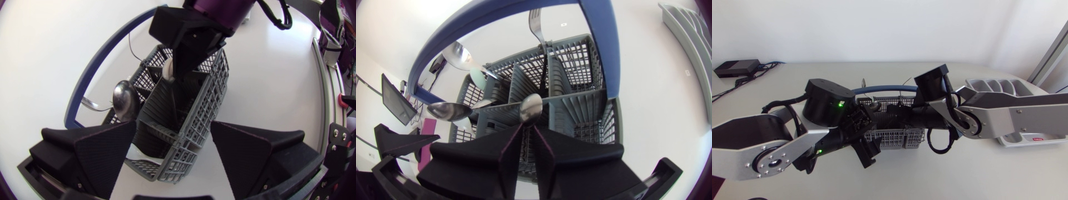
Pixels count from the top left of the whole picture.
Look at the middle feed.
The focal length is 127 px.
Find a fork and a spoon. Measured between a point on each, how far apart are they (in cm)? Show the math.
Fork: pixel (537, 25), depth ≈ 13.4 cm
Spoon: pixel (530, 108), depth ≈ 10.4 cm
Offset across the image ≈ 9.4 cm
Depth offset = 13.4 − 10.4 = 3.0 cm
Total distance = √(offset across the image² + depth offset²) = √(9.4² + 3.0²) = 9.9 cm
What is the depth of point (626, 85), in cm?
18.1
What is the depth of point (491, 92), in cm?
19.3
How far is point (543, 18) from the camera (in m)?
0.396
